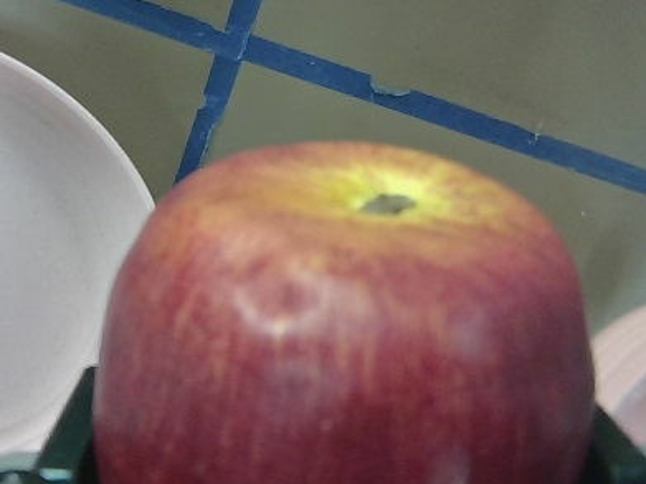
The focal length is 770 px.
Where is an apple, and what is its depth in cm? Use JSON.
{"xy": [344, 393], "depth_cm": 9.6}
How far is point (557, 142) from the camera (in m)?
0.32
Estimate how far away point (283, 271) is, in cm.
10.3
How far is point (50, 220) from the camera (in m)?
0.30
